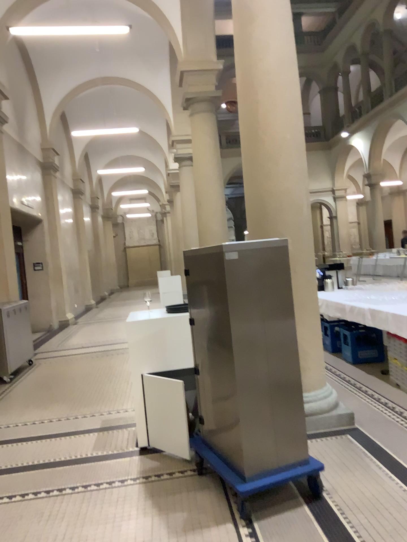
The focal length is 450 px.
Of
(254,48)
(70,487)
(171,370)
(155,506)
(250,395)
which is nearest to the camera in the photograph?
(250,395)

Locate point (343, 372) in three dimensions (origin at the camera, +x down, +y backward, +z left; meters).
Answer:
(1.10, -4.75, -1.48)

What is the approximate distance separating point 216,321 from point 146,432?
1.41 m

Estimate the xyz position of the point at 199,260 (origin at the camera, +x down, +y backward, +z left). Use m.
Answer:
(-0.05, -2.71, 0.03)

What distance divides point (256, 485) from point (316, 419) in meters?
1.22

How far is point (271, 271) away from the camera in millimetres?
2510

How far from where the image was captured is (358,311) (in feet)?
15.9

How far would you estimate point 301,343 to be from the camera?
11.7 ft

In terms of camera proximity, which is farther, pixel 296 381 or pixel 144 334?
pixel 144 334

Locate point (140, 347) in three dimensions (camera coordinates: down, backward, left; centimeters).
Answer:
(59, -341, 49)

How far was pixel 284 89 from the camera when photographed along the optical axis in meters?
3.54

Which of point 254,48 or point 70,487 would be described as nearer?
point 70,487

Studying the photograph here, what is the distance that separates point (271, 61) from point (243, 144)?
0.66 meters

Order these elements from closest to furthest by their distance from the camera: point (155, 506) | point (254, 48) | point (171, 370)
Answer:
1. point (155, 506)
2. point (171, 370)
3. point (254, 48)

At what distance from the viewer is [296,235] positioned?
3598mm

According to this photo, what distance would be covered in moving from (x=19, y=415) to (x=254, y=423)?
3.19m

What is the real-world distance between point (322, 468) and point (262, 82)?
2851 millimetres

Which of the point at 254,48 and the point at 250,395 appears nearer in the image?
the point at 250,395

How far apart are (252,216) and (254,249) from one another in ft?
3.86

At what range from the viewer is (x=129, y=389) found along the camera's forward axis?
4.93m

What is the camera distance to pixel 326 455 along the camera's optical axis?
3.06 metres

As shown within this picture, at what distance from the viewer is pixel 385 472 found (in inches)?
109

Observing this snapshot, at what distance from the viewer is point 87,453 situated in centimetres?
346
